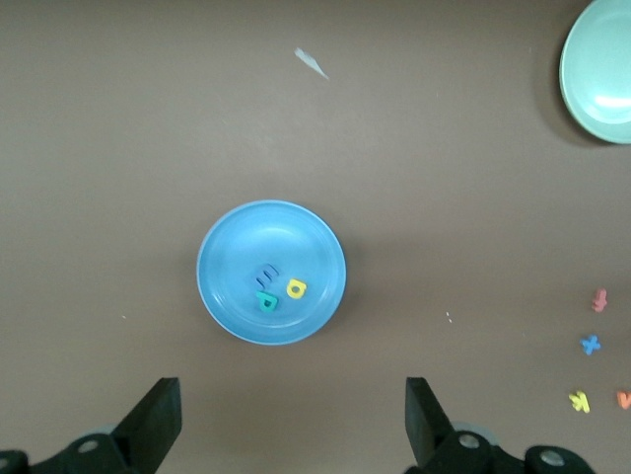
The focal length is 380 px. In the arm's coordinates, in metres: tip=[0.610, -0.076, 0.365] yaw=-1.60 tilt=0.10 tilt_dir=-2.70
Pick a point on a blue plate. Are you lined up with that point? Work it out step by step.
Blue plate: at (270, 259)
Going straight down, the gripper lands at: (299, 240)
Error right in the image ~ -0.040 m
Error up in the image ~ -0.025 m
Image right, in the arm's axes = (cos(yaw), sin(yaw)) = (cos(-1.60), sin(-1.60)) = (-0.029, -1.000)
Image up, in the arm's axes = (-sin(yaw), cos(yaw)) = (1.000, -0.029)
Move = error right * image right + error up * image up = -0.040 * (-0.029, -1.000) + (-0.025) * (1.000, -0.029) = (-0.024, 0.041) m
Target = tip + move = (0.610, -0.076) + (-0.024, 0.041) = (0.586, -0.035) m
Length of the move = sqrt((-0.024)**2 + 0.041**2) = 0.048 m
Lined up (within 0.02 m)? 0.048 >= 0.02, so no
